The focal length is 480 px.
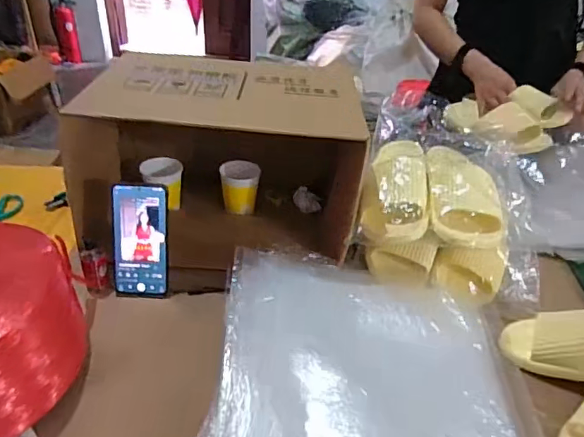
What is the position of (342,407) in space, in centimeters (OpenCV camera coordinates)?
(5.5, 20.6, 52.9)

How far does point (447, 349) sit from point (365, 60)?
240.1 cm

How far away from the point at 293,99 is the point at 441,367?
1.384 feet

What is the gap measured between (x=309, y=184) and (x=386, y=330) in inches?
13.63

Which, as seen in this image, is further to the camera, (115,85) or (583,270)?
(583,270)

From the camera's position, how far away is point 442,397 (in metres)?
0.545

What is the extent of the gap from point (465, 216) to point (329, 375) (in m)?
0.294

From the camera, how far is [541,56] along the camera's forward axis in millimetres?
1228

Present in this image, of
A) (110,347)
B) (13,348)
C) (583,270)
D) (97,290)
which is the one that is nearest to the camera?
(13,348)

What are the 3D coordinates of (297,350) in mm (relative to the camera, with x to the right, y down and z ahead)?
(6, 159, 580)

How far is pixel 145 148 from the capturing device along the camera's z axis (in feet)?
3.086

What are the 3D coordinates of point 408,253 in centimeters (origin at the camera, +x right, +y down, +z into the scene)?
(17.5, 5.3, 73.2)

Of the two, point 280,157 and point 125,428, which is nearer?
point 125,428

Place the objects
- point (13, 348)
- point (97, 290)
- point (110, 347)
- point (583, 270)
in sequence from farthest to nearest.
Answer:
point (583, 270)
point (97, 290)
point (110, 347)
point (13, 348)

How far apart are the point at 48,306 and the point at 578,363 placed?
0.619 m

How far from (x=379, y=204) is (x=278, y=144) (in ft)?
0.824

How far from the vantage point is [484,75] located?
3.522 feet

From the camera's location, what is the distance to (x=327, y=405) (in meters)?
0.528

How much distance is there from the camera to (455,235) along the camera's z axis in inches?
26.17

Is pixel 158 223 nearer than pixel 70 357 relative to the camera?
No

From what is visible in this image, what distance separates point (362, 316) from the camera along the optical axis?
63.7cm

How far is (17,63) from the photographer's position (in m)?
2.495

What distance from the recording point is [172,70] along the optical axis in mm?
767
